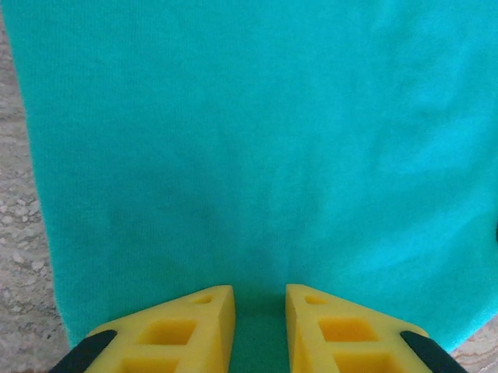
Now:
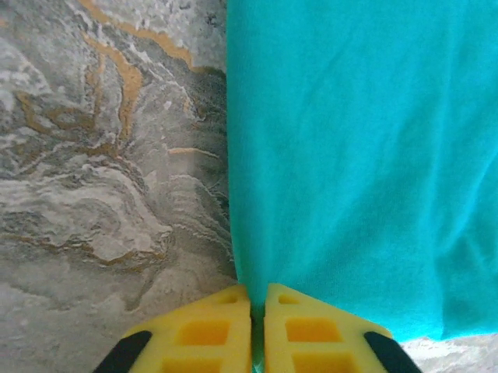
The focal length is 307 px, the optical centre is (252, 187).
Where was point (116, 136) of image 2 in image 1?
out of view
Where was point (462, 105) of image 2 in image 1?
[364, 226]
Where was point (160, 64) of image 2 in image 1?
out of view
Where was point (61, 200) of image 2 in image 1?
out of view
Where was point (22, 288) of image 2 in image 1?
out of view
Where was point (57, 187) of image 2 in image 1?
out of view
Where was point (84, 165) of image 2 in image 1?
out of view
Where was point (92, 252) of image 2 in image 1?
out of view
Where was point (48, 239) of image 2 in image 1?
out of view
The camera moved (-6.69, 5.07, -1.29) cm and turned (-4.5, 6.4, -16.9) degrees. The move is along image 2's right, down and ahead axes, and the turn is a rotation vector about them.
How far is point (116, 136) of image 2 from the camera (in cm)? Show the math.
Same point in image 1: out of view, so can't triangulate
Depth by eye ≈ 7.0 cm
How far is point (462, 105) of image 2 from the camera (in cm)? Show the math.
Same point in image 1: (364, 226)
Lens distortion: small
With the camera's turn undone = (364, 226) rotated by (4.5, -6.4, 16.9) degrees = (314, 226)
Shift in x = 314 − 462 = -148 px
Pixels from centre = 314 − 252 = 62 px
Depth = (focal length × move right − pixels from centre × move ahead) ÷ shift = (307 × (-6.69) − 62 × (-1.29)) ÷ (-148) = (-2053.83 − (-79.98)) ÷ (-148) = -1973.85 ÷ (-148) = 13.3 cm
